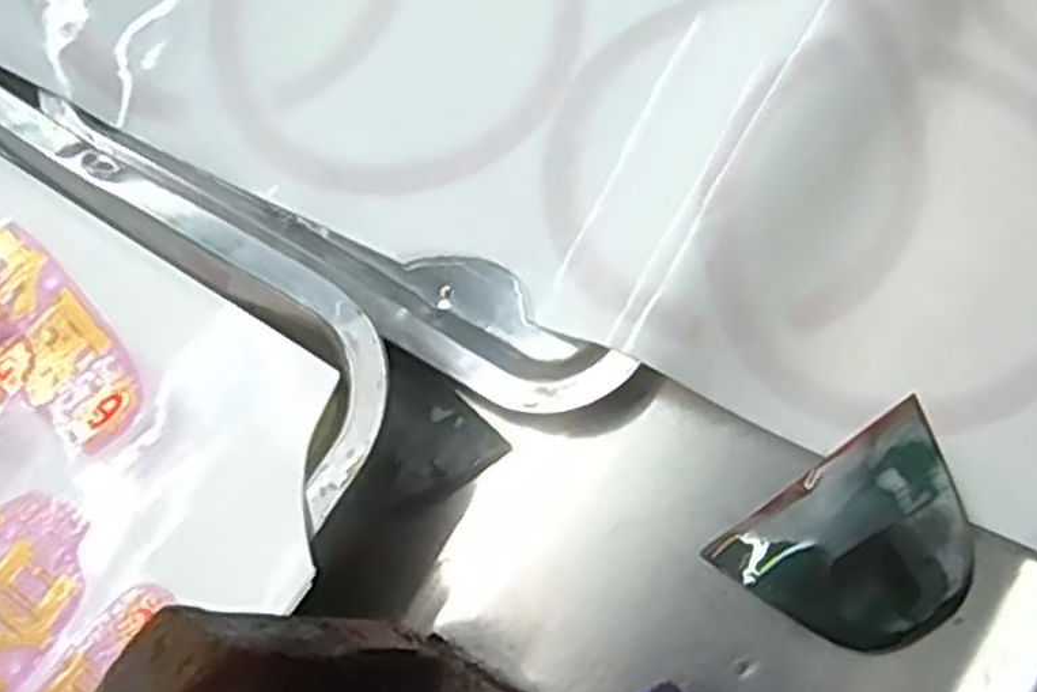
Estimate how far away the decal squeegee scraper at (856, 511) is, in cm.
32.1
